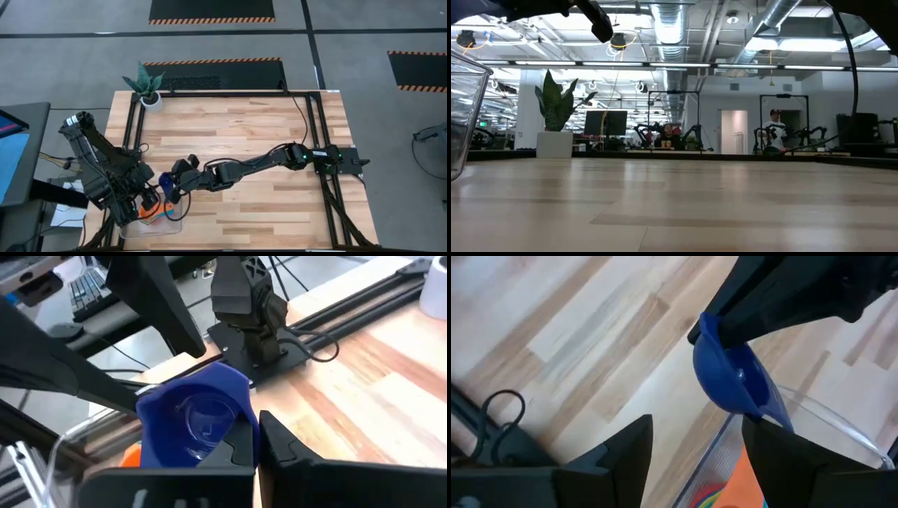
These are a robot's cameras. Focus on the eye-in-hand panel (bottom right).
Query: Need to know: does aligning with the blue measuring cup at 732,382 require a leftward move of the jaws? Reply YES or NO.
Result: NO
